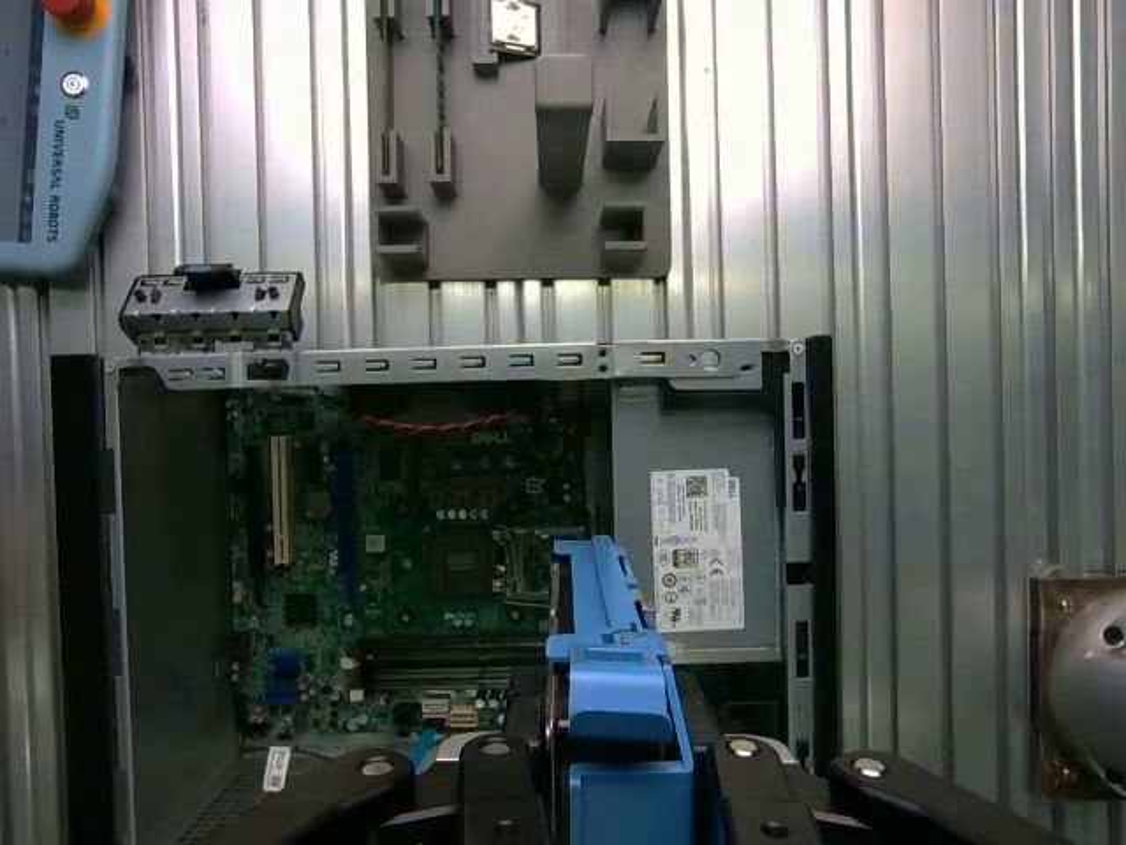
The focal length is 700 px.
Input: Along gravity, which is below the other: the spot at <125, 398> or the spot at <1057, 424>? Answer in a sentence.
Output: It's the spot at <1057, 424>.
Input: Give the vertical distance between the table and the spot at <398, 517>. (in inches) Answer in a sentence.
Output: It's 0.8 inches up.
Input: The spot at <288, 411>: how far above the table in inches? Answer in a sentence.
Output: Its height is 0.8 inches.
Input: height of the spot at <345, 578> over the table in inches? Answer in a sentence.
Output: Its height is 0.8 inches.
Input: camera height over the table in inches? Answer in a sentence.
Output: It's 19.4 inches up.
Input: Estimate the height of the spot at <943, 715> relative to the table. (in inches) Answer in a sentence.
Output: Its height is 0.0 inches.
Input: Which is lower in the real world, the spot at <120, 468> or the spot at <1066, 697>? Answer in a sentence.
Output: It's the spot at <1066, 697>.
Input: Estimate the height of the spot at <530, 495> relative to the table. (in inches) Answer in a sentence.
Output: Its height is 0.8 inches.
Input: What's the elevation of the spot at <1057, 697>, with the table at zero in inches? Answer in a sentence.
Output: It's 0.8 inches up.
